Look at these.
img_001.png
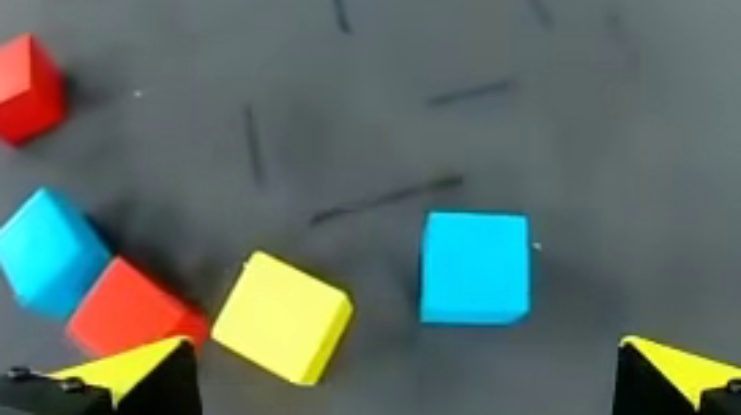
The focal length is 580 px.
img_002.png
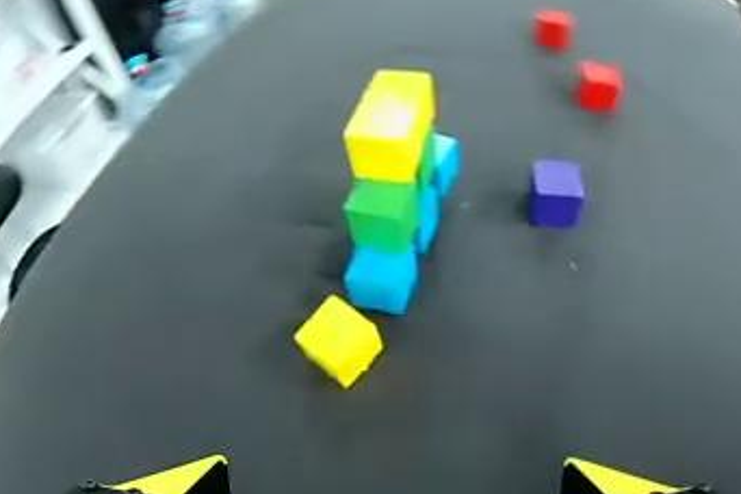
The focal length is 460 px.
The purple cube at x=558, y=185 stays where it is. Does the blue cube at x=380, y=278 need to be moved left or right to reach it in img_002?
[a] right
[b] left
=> [a] right
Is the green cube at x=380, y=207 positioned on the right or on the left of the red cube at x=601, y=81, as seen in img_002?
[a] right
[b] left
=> [b] left
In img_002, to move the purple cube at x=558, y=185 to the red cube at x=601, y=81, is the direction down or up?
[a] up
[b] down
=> [a] up
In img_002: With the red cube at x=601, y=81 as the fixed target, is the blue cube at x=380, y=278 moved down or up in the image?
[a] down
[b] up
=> [b] up
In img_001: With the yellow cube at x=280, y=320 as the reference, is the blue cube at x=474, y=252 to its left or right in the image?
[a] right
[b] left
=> [a] right
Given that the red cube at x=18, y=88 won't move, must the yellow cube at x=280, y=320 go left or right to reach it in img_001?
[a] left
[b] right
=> [a] left
